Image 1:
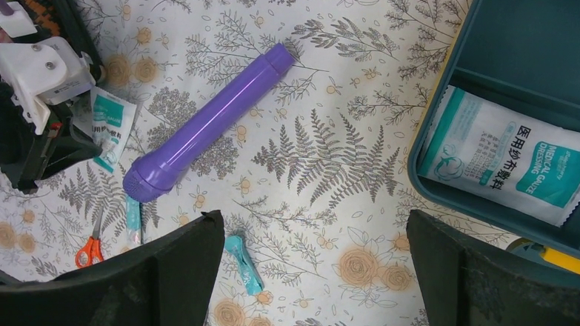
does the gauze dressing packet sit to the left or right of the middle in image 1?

Right

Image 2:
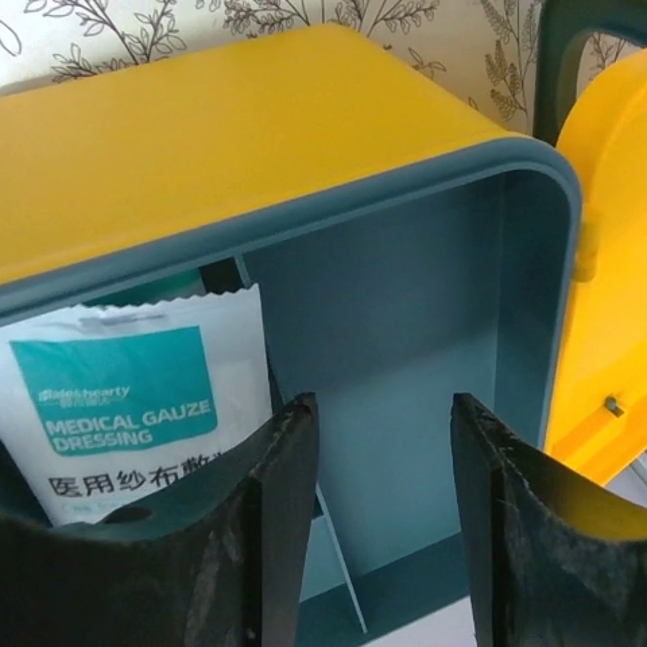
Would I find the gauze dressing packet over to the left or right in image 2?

Left

